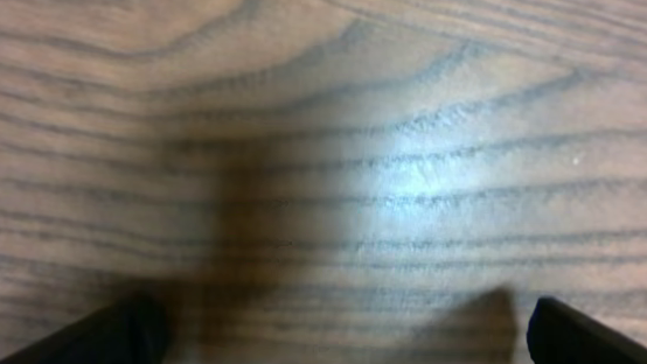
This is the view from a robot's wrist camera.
[request] I want to know how far the spot at pixel <67, 252> is from the spot at pixel <414, 13>. Report lengths in centimeters. Answer in JSON.
[reply] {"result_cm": 11.4}
[request] How far does the spot at pixel <533, 127> sit from the spot at pixel <254, 68> in centimeters? Answer in JSON.
[reply] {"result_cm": 8.0}
[request] camera to the spot at pixel <517, 226> distance pls
Report lengths in centimeters. Answer in JSON.
[reply] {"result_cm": 10.4}
[request] Next, the distance between the spot at pixel <294, 247> and the spot at pixel <517, 226>. Report lengths in centimeters. Answer in JSON.
[reply] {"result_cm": 6.2}
[request] Depth reading at the spot at pixel <414, 13> in centimeters? Answer in JSON.
[reply] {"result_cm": 10.5}
[request] What's the z-distance of the spot at pixel <67, 252> from the camera in centimeters? Answer in JSON.
[reply] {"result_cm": 10.1}
[request] Camera-to-spot at pixel <294, 247> range in centimeters? Answer in JSON.
[reply] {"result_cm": 10.2}
